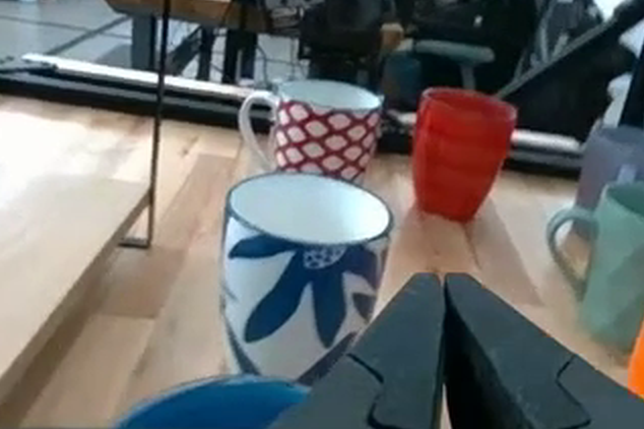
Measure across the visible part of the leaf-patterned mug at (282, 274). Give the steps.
True span ~ 7.5 cm
Endpoints: (222, 264), (376, 290)
Span in the image = sqrt((376 - 222)**2 + (290 - 264)**2) = 156 px
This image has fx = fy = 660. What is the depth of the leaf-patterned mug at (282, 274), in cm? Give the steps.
Distance = focal length * true span / span in the image = 660 * 7.5 / 156 = 31.7 cm
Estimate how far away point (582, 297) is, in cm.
48.4
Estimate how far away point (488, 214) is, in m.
0.64
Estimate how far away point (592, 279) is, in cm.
46.5
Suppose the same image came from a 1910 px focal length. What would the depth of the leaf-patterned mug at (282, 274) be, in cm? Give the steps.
Distance = focal length * true span / span in the image = 1910 * 7.5 / 156 = 91.8 cm
